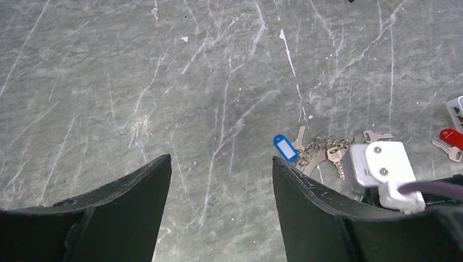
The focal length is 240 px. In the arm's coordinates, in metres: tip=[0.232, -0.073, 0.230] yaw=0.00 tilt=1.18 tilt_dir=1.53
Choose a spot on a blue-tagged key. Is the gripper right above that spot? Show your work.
Blue-tagged key: at (285, 147)
Going straight down, the gripper lands at: (214, 184)
Offset right in the image: about 0.110 m
Offset up in the image: about 0.059 m
Image right, in the arm's axes = (cos(yaw), sin(yaw)) = (cos(0.00), sin(0.00)) = (1.000, 0.000)
Image up, in the arm's axes = (-sin(yaw), cos(yaw)) = (0.000, 1.000)
Move = offset right * image right + offset up * image up = 0.110 * (1.000, 0.000) + 0.059 * (0.000, 1.000) = (0.110, 0.059) m
Target = tip + move = (0.232, -0.073) + (0.110, 0.059) = (0.342, -0.014) m
Length of the move = sqrt(0.110^2 + 0.059^2) = 0.125 m
Lined up (within 0.02 m)? 0.125 >= 0.02, so no
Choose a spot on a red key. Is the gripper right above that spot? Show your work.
Red key: at (449, 135)
Going straight down, the gripper lands at: (214, 184)
Offset right in the image: about 0.393 m
Offset up in the image: about 0.086 m
Image right, in the arm's axes = (cos(yaw), sin(yaw)) = (cos(0.00), sin(0.00)) = (1.000, 0.000)
Image up, in the arm's axes = (-sin(yaw), cos(yaw)) = (0.000, 1.000)
Move = offset right * image right + offset up * image up = 0.393 * (1.000, 0.000) + 0.086 * (0.000, 1.000) = (0.393, 0.086) m
Target = tip + move = (0.232, -0.073) + (0.393, 0.086) = (0.625, 0.013) m
Length of the move = sqrt(0.393^2 + 0.086^2) = 0.402 m
Lined up (within 0.02 m)? 0.402 >= 0.02, so no
